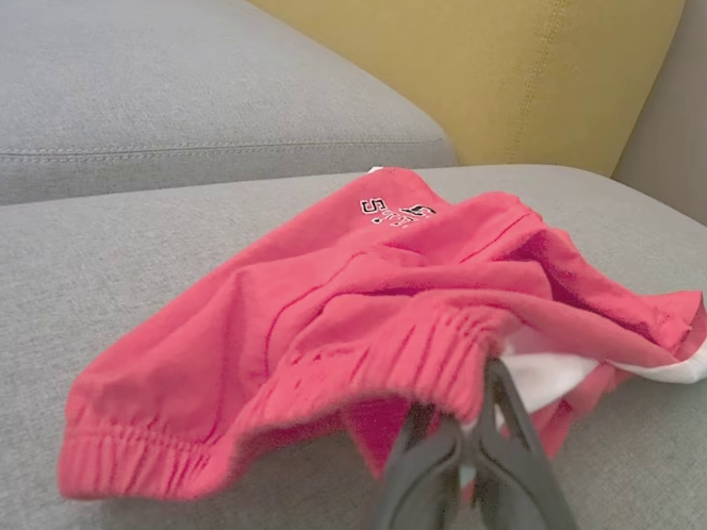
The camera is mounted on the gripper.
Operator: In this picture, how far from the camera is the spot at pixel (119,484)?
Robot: ~14.6cm
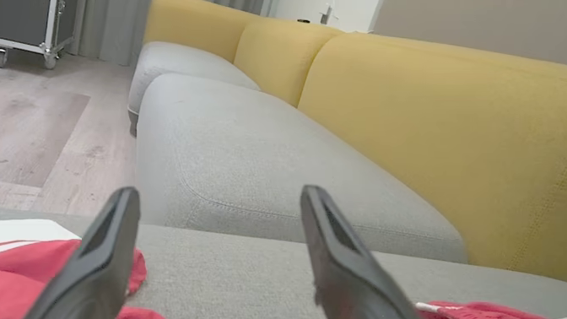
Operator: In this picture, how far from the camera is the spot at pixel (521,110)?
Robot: ~83.2cm
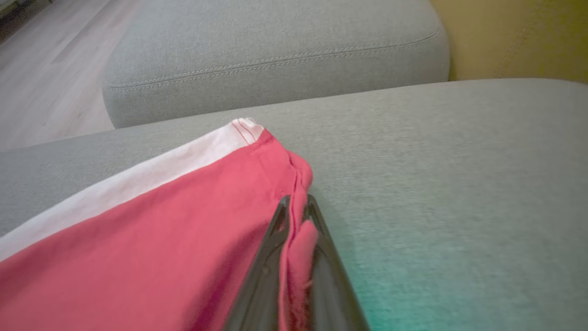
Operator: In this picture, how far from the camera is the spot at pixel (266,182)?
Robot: ~13.1cm
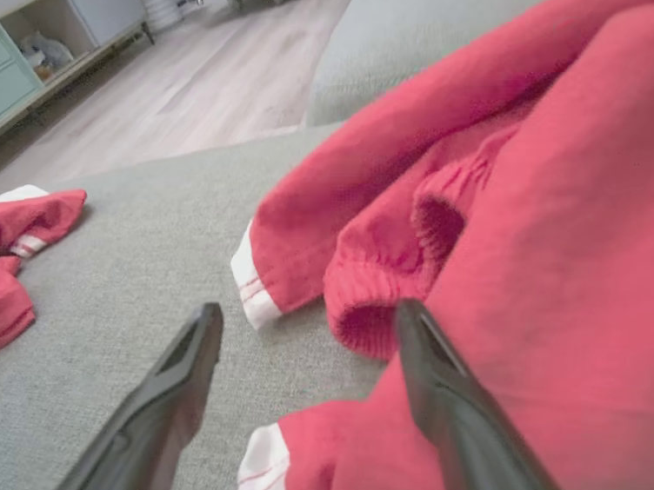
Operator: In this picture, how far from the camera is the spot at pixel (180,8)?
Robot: ~318.9cm
